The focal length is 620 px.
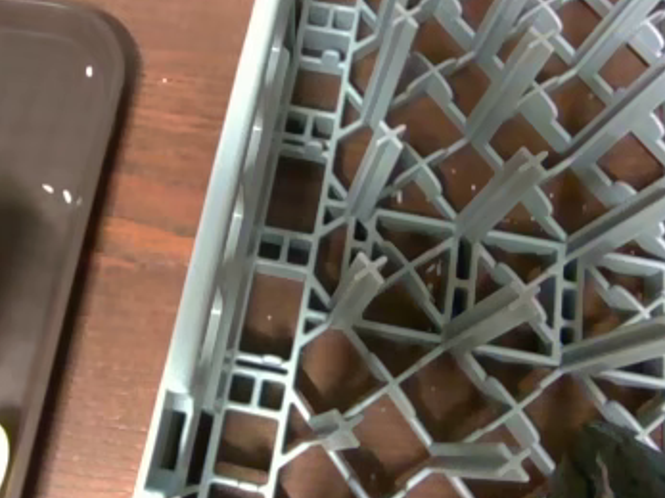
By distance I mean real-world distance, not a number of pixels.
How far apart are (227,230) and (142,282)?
10.6cm

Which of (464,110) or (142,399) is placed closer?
(142,399)

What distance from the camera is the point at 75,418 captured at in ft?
0.890

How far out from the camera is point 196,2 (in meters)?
0.351

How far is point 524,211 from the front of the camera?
32.0 cm

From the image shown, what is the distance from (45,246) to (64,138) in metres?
0.060

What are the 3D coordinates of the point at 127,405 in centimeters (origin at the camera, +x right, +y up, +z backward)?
(-9.5, -7.2, -27.7)

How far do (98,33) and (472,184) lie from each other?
0.705 feet

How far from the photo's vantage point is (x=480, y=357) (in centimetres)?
29.6

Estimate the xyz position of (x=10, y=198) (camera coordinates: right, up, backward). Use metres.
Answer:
(-0.164, 0.026, -0.299)

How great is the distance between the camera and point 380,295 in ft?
0.979

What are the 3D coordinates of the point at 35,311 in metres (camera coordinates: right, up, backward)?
(-0.143, -0.030, -0.284)

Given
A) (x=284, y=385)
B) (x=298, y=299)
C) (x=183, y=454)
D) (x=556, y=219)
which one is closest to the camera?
(x=183, y=454)

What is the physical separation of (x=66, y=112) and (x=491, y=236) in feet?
0.745

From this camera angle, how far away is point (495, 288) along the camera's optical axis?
30.3 centimetres

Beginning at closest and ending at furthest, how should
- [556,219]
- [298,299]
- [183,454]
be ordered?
[183,454]
[298,299]
[556,219]

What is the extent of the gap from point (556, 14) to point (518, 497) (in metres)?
0.255

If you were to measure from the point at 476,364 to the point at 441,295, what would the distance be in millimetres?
34

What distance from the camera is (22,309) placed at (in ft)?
0.928

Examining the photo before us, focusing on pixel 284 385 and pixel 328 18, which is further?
pixel 328 18

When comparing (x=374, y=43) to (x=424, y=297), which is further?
(x=374, y=43)

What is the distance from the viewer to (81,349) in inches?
11.10

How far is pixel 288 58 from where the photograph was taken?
286mm
